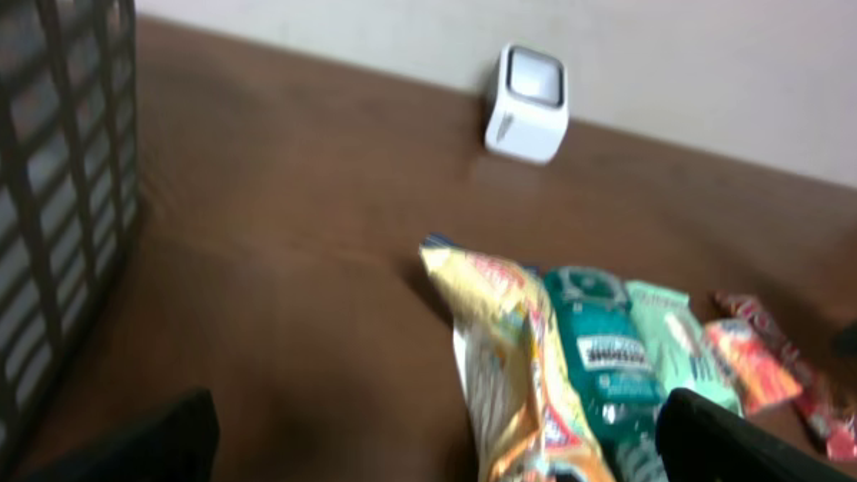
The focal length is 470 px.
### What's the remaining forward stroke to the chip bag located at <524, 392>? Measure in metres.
0.123 metres.

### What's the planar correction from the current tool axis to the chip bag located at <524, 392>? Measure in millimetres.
50 millimetres right and 109 millimetres down.

